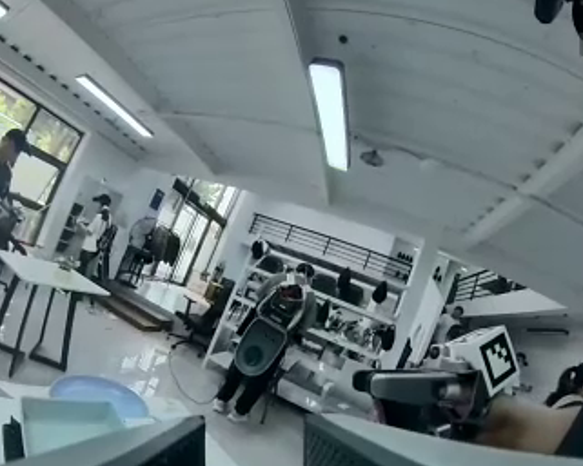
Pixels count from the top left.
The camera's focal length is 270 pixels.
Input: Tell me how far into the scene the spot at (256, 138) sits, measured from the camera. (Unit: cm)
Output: 331.1 cm
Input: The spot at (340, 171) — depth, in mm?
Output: 3327 mm
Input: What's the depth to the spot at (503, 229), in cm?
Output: 283.4 cm
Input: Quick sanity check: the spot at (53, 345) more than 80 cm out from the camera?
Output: yes
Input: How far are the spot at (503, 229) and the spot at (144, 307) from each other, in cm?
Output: 492.5 cm
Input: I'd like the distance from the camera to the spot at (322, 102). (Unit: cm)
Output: 183.6 cm
